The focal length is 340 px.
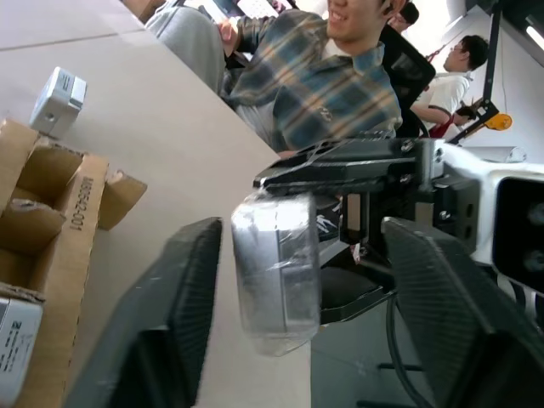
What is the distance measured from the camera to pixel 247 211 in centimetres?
10.3

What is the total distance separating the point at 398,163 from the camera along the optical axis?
143 millimetres

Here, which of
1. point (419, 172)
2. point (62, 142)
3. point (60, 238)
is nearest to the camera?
point (419, 172)

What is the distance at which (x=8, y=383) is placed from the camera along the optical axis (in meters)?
0.12

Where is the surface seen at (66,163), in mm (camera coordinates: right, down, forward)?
(-132, -27, 208)

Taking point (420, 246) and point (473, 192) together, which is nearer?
point (420, 246)

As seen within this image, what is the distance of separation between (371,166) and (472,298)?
0.08 meters

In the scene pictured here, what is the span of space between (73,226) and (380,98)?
34.00 inches

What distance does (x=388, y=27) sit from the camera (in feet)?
3.04

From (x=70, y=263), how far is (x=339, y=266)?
13.6 centimetres

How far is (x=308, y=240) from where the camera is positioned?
0.10 m

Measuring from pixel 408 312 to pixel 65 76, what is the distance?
29.0 cm

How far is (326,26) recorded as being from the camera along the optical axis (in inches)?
35.52

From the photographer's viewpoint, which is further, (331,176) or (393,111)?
(393,111)

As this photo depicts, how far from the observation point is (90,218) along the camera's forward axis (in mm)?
193

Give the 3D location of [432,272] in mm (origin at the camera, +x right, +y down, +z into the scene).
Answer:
(35, 15, 74)

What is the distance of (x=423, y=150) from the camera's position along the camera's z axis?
0.14 meters

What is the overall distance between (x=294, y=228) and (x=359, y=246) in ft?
0.25

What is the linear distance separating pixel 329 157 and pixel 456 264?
72 millimetres

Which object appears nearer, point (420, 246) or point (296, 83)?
point (420, 246)

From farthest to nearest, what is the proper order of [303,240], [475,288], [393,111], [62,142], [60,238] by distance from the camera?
1. [393,111]
2. [62,142]
3. [60,238]
4. [303,240]
5. [475,288]

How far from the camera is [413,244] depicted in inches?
3.34

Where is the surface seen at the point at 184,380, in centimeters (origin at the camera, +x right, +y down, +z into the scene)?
(-1.8, 3.5, 6.6)
